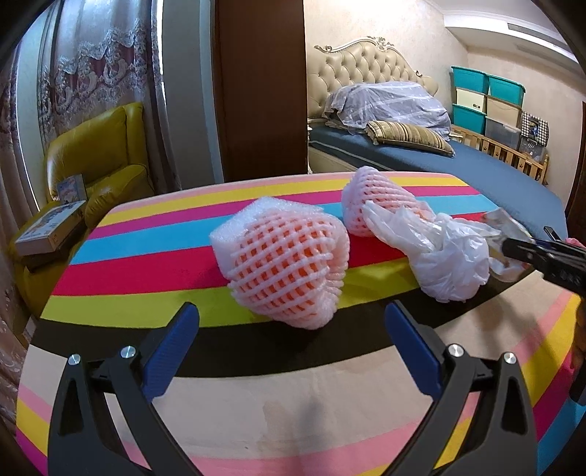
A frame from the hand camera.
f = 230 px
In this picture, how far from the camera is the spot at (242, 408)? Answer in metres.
Estimated at 0.115 m.
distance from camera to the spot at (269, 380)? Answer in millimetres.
About 132 mm from the camera.
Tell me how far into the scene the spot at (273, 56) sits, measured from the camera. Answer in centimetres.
The spot at (273, 56) sits about 48.4 cm away.
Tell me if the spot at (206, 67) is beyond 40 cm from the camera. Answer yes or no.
Yes
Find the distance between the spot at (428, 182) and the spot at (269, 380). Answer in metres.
That's roughly 0.456 m.
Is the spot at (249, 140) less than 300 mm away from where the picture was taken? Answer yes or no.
No
